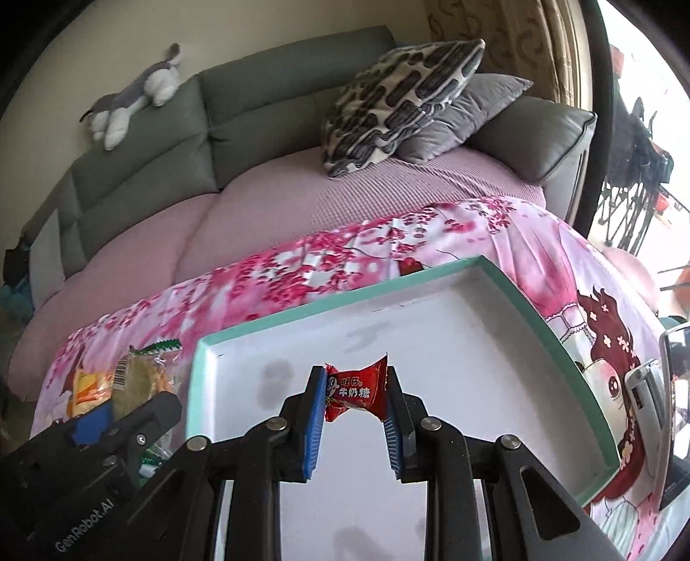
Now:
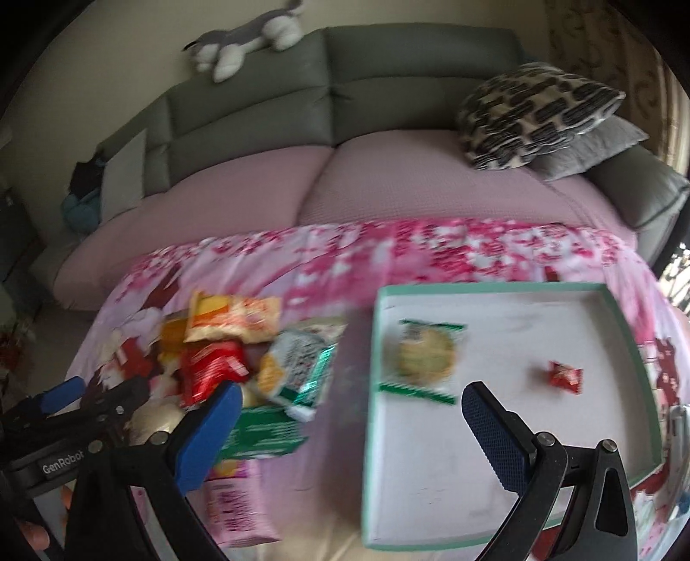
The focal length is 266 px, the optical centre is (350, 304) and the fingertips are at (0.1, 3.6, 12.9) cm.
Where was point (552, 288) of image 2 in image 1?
[407, 282]
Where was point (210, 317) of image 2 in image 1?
[86, 394]
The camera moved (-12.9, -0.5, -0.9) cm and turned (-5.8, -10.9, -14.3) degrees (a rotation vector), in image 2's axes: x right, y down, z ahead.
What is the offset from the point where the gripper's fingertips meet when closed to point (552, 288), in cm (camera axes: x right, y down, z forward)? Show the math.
Same point in image 1: (407, 282)
Lens distortion: too large to triangulate
Depth ~ 23.0 cm
Right of the camera ~ 22.3 cm
Down from the camera ~ -1.8 cm
Offset = (right, down, depth) - fingertips = (22.3, -1.8, 23.0) - (0.1, 3.6, 12.9) = (22.2, -5.4, 10.1) cm
Would closing now pinch that exact spot? no
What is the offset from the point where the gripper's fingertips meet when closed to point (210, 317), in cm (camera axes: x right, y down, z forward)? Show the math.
Same point in image 1: (86, 394)
Lens distortion: too large to triangulate
Depth ~ 23.4 cm
Right of the camera ~ -13.6 cm
Down from the camera ~ 1.3 cm
Offset = (right, down, depth) - fingertips = (-13.6, 1.3, 23.4) - (0.1, 3.6, 12.9) = (-13.7, -2.3, 10.5) cm
Would closing now pinch that exact spot? no
